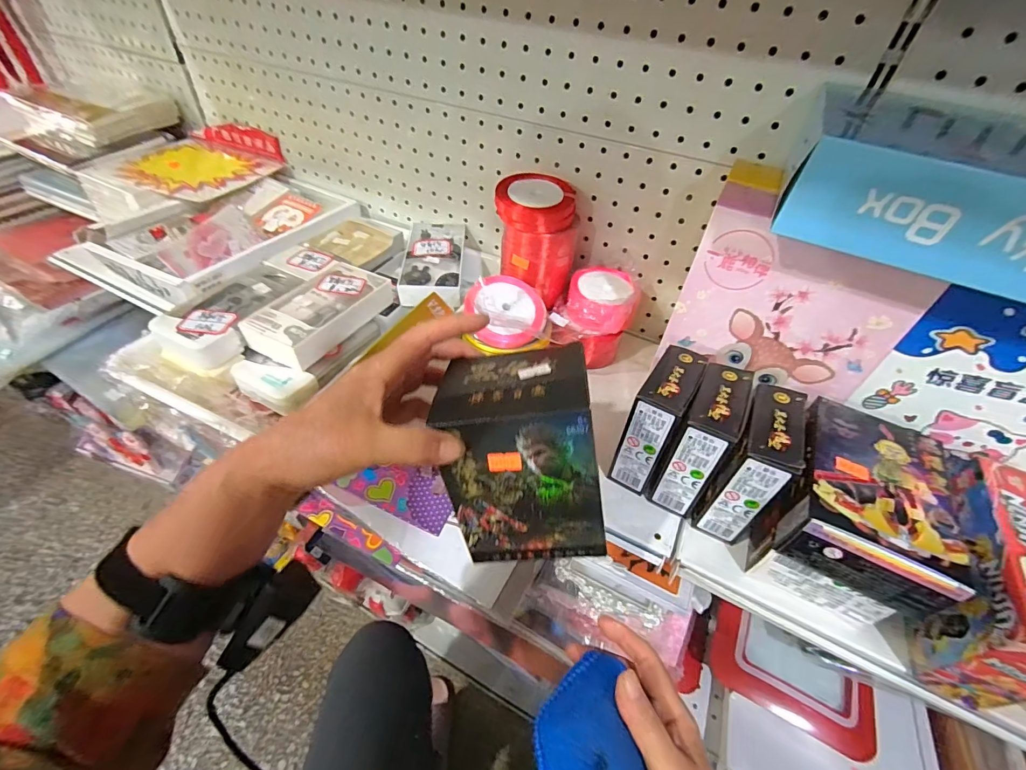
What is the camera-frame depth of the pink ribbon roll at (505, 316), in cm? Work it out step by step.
Opposite edges: (462, 311), (547, 311)
Physical size across the line of sight ≈ 9.0 cm
Apparent size = 547 - 462 = 85 px
Focal length ≈ 430 px
Distance = focal length * physical size / apparent size = 430 * 9.0 / 85 = 45.5 cm
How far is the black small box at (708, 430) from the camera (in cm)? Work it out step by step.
Opposite edges: (740, 369), (677, 514)
Physical size across the line of sight ≈ 13.5 cm
Apparent size = sqrt((740 - 677)^2 + (514 - 369)^2) = 158 px
Distance = focal length * physical size / apparent size = 430 * 13.5 / 158 = 36.7 cm
